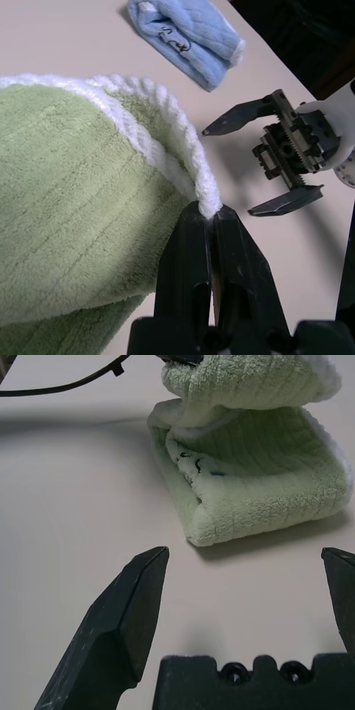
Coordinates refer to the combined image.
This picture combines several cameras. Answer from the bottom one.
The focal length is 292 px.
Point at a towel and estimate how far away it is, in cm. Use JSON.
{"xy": [262, 488], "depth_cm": 19.7}
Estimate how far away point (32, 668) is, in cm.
14.4
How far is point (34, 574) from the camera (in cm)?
17.9
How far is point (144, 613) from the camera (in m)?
0.094
